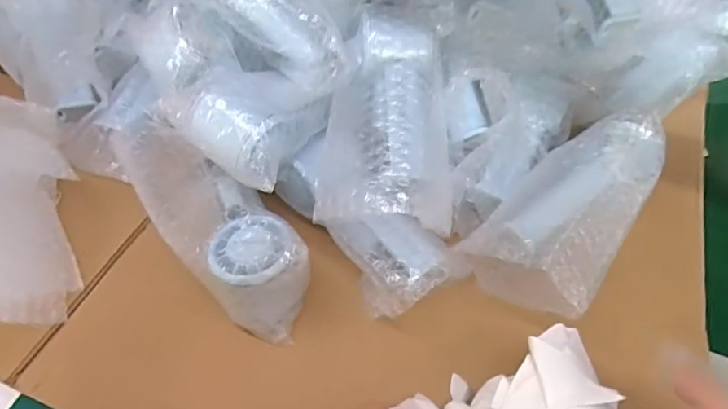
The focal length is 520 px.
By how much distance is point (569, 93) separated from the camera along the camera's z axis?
458 mm

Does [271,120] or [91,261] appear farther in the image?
[91,261]

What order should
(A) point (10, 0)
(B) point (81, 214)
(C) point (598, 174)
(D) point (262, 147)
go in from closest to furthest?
(D) point (262, 147) → (C) point (598, 174) → (B) point (81, 214) → (A) point (10, 0)

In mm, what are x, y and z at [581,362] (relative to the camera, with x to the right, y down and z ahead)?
(129, 93, 306)

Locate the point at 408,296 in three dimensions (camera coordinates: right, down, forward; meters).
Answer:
(0.030, 0.062, 0.346)

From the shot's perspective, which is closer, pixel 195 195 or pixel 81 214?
pixel 195 195

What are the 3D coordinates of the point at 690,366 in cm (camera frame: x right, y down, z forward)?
(22.8, 11.3, 36.1)

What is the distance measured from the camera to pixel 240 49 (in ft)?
1.38

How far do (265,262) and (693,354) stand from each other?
1.015 feet

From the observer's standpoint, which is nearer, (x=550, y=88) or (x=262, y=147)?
(x=262, y=147)

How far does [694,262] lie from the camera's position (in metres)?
0.43

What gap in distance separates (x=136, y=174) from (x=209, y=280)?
115mm

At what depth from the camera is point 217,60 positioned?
40.7 centimetres

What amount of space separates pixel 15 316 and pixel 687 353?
471 mm

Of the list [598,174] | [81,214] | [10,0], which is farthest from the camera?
[10,0]

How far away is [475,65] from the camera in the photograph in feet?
1.44

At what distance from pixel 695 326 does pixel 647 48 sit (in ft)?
0.89

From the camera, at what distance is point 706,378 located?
1.140 ft

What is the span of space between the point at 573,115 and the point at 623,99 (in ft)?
0.20

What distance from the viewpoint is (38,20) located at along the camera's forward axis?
458 millimetres

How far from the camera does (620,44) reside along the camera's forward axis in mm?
505

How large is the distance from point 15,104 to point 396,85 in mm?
296

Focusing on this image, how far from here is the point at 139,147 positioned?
405mm
